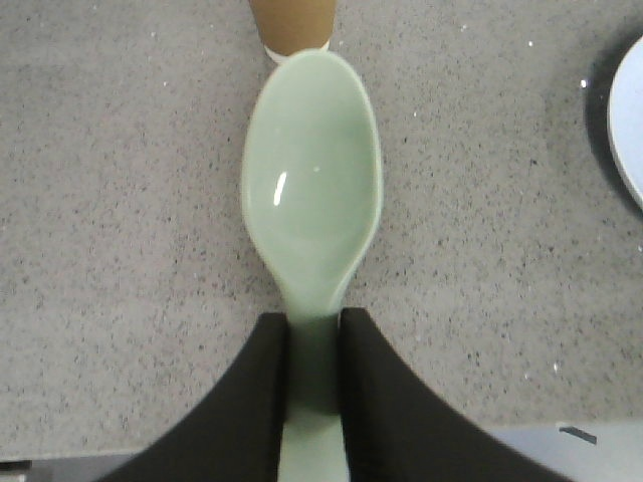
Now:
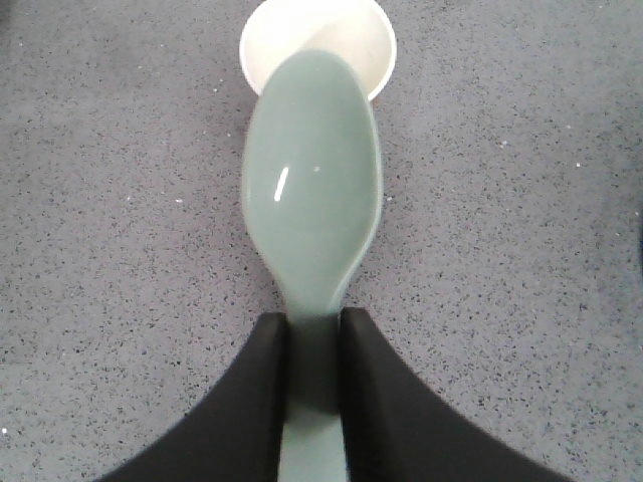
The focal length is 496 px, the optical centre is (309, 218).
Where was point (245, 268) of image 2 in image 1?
[228, 138]
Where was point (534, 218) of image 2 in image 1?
[490, 89]
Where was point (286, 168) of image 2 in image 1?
moved
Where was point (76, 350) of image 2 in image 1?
[76, 209]
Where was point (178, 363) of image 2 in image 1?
[169, 217]
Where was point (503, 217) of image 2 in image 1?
[462, 89]
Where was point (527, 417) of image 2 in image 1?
[482, 251]
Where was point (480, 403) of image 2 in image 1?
[440, 241]
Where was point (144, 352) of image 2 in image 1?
[137, 210]
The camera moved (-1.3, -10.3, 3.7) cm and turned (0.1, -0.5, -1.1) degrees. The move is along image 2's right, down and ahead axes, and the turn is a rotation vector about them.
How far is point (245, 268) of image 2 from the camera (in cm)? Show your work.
In image 1: (228, 138)
Lens distortion: small
Without the rotation = (228, 138) rotated by (-0.1, 0.5, 1.1) degrees = (234, 138)
Parallax in y = 138 - 268 = -130 px
Pixels from centre = 138 - 218 = -80 px
Depth = (focal length · move down - pixels from centre · move ahead) / parallax = (496 · (-10.3) - (-80) · 3.7) / (-130) = (-5108.8 - (-296)) / (-130) = -4812.8 / (-130) = 37.0 cm
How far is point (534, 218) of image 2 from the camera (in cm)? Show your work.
In image 1: (490, 89)
Lens distortion: small
Without the rotation = (490, 89) rotated by (-0.1, 0.5, 1.1) degrees = (497, 93)
Parallax in y = 93 - 218 = -125 px
Pixels from centre = 93 - 218 = -125 px
Depth = (focal length · move down - pixels from centre · move ahead) / parallax = (496 · (-10.3) - (-125) · 3.7) / (-125) = (-5108.8 - (-462.5)) / (-125) = -4646.3 / (-125) = 37.2 cm
